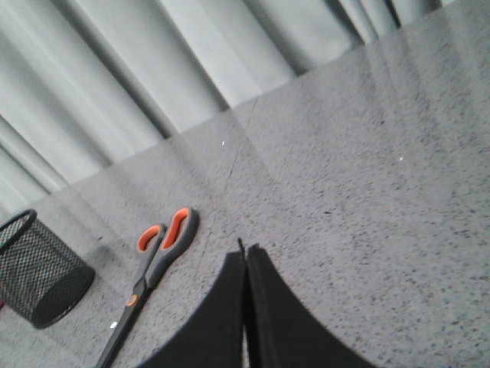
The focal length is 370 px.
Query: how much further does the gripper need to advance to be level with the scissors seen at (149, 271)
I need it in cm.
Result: 20
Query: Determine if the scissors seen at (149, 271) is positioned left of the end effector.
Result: yep
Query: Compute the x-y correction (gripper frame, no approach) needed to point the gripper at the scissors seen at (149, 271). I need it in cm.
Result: left by 9 / down by 14
